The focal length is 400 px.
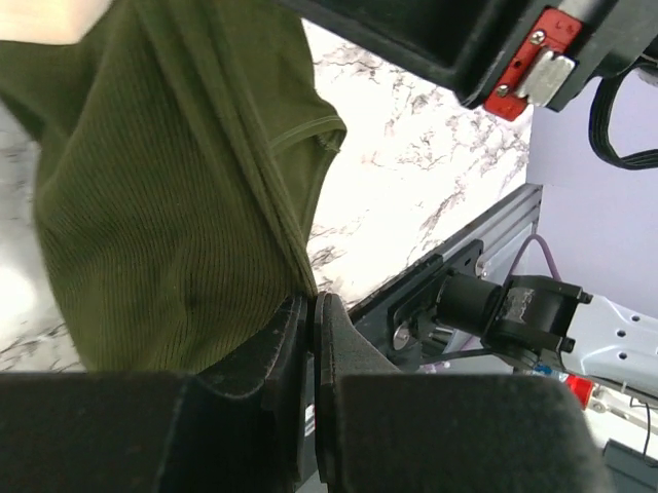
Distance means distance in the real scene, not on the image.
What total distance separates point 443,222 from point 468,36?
1.263 feet

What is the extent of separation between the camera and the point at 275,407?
0.06 m

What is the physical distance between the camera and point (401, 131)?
13.74 inches

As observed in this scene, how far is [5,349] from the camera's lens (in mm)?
174

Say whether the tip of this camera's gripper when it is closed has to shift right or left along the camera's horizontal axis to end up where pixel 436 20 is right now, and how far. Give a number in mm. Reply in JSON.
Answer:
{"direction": "right", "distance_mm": 28}

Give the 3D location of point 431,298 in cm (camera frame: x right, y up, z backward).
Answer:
(11.0, -5.2, -44.9)

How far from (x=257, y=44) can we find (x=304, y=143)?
0.06 meters

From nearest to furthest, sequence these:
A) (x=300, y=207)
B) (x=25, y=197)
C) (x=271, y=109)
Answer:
(x=25, y=197) < (x=271, y=109) < (x=300, y=207)

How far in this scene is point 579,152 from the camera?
579 mm

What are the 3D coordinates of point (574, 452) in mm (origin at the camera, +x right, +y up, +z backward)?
(18, -15, -30)

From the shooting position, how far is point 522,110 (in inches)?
3.05

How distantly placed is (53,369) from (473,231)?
1.494 ft

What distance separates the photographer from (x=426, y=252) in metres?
0.43

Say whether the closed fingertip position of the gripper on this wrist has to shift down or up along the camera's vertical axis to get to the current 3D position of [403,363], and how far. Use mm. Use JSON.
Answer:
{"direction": "down", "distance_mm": 106}

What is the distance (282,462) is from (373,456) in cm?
4.6

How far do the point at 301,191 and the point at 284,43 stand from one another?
89mm

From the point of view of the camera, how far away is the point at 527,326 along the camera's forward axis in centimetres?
37.1

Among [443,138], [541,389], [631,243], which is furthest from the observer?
[631,243]

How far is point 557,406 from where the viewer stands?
1.26 inches

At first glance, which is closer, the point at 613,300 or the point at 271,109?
the point at 271,109

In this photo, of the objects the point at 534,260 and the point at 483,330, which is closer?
the point at 483,330

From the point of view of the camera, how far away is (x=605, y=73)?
7.1cm

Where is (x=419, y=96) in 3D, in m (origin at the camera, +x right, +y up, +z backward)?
(0.078, 0.138, -0.356)

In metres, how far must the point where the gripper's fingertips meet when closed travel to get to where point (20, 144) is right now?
0.14

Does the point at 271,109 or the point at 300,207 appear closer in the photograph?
the point at 271,109

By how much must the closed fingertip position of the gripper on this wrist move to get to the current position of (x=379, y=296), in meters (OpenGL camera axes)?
(0.053, -0.024, -0.241)

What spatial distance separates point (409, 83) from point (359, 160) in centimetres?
8.7
